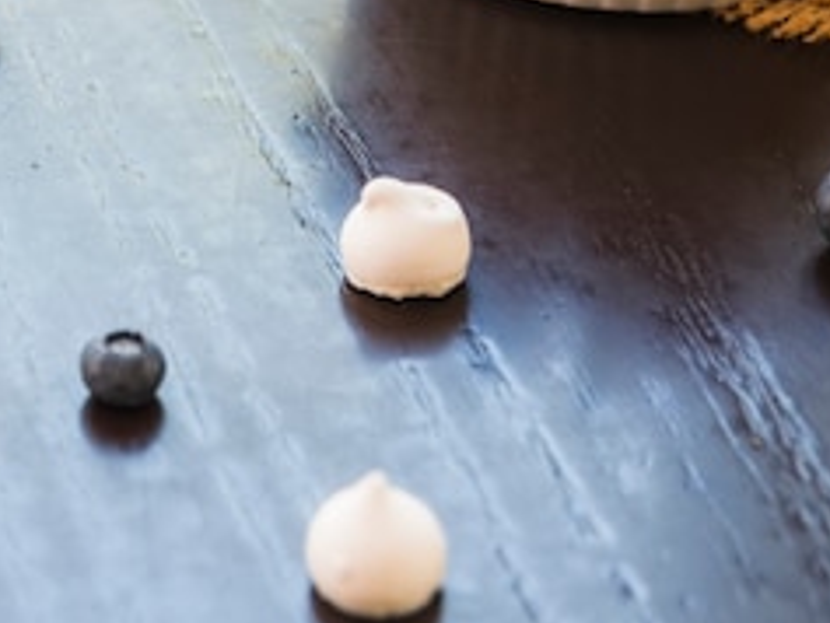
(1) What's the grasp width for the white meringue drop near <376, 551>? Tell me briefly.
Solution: roughly 1.8 cm
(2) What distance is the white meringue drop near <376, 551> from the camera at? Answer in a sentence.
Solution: That's 56.8 cm.
